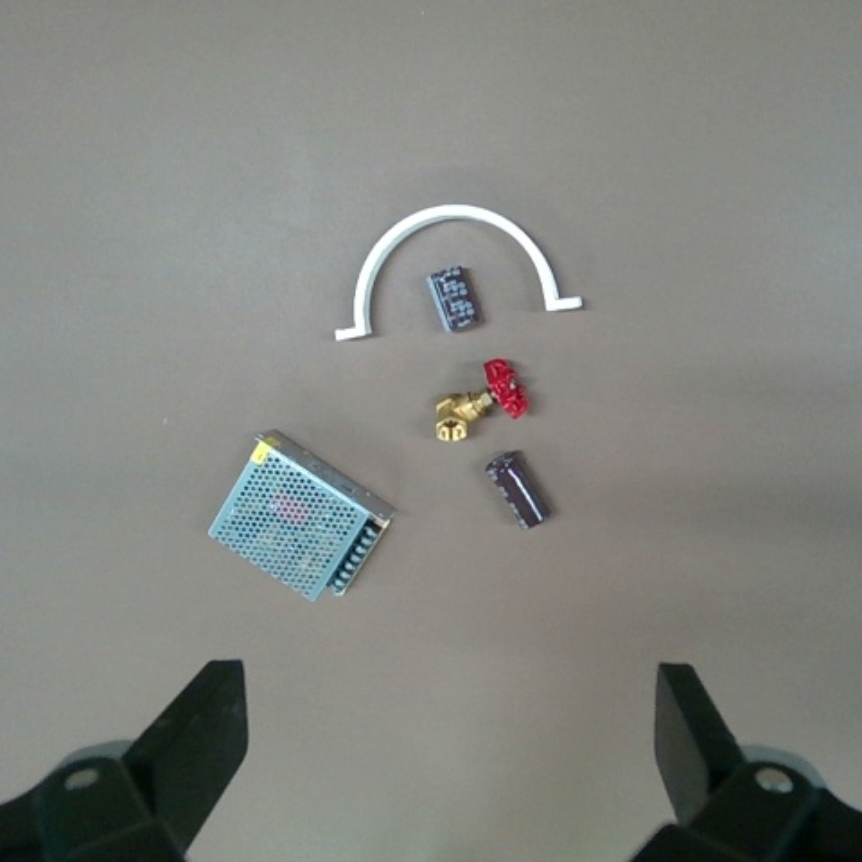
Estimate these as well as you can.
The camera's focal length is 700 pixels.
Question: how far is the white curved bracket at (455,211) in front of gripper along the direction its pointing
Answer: Approx. 39.5 centimeters.

